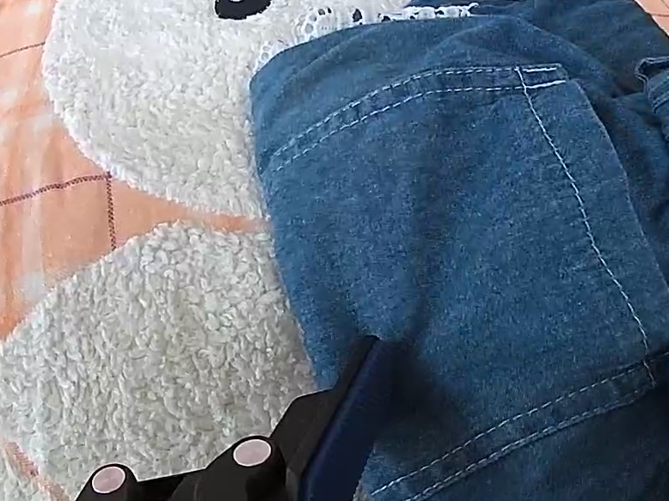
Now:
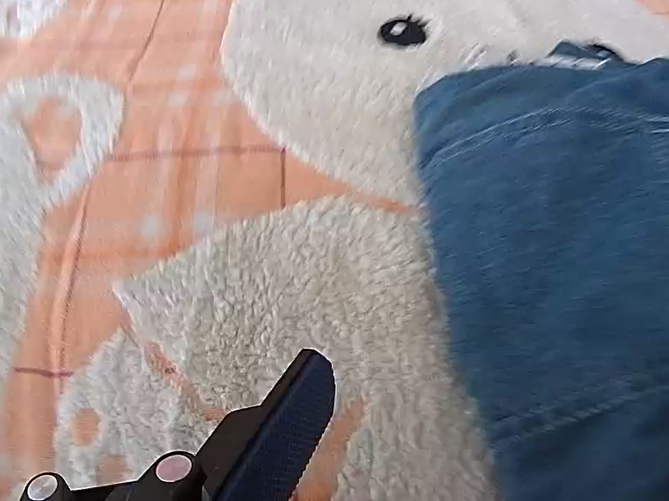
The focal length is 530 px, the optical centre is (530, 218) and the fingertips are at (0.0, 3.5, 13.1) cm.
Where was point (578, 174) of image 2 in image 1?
[442, 165]
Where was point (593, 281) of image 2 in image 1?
[470, 303]
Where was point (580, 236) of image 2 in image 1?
[451, 247]
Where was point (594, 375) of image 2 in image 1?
[482, 419]
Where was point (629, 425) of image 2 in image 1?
[529, 476]
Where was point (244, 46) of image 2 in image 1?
[67, 52]
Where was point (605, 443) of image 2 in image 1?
[506, 500]
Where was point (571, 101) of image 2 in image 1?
[427, 64]
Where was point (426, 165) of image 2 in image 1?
[263, 170]
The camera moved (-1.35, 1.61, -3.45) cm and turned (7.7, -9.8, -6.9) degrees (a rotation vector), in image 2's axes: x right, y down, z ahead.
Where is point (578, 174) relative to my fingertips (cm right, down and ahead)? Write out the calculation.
In image 1: (442, 165)
Lens distortion: small
Without the rotation = (442, 165) rotated by (-7.7, 9.8, 6.9) degrees = (536, 232)
Parallax in y = 232 - 174 = 58 px
Pixels from centre = 232 - 218 = 14 px
Depth = (focal length * move down - pixels from centre * move ahead) / parallax = (530 * 1.61 - 14 * (-3.45)) / 58 = (853.3 - (-48.3)) / 58 = 901.6 / 58 = 15.5 cm
Right of the camera = (x - centre x) * depth / focal length = (578 - 530) * 15.5 / 530 = 1.4 cm
Down from the camera = (y - centre y) * depth / focal length = (174 - 218) * 15.5 / 530 = -1.3 cm
From the fingertips = (right, down, depth) - fingertips = (1.4, -1.3, 15.5) - (0.0, 3.5, 13.1) = (1.4, -4.8, 2.4) cm
Is that point where the fingertips would close? no
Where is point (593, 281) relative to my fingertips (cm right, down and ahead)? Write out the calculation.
In image 1: (470, 303)
Lens distortion: small
Without the rotation = (470, 303) rotated by (-7.7, 9.8, 6.9) degrees = (546, 375)
Parallax in y = 375 - 281 = 94 px
Pixels from centre = 375 - 218 = 157 px
Depth = (focal length * move down - pixels from centre * move ahead) / parallax = (530 * 1.61 - 157 * (-3.45)) / 94 = (853.3 - (-541.65)) / 94 = 1394.95 / 94 = 14.8 cm
Right of the camera = (x - centre x) * depth / focal length = (593 - 530) * 14.8 / 530 = 1.8 cm
Down from the camera = (y - centre y) * depth / focal length = (281 - 218) * 14.8 / 530 = 1.8 cm
From the fingertips = (right, down, depth) - fingertips = (1.8, 1.8, 14.8) - (0.0, 3.5, 13.1) = (1.8, -1.7, 1.7) cm
Is that point where the fingertips would close? no
